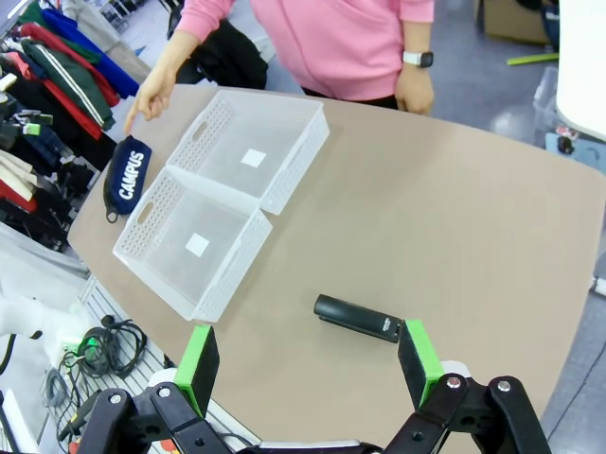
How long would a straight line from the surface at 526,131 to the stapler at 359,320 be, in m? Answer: 1.56 m.
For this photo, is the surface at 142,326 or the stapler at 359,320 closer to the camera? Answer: The stapler at 359,320.
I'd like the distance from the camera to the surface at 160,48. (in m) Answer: 3.23 m.
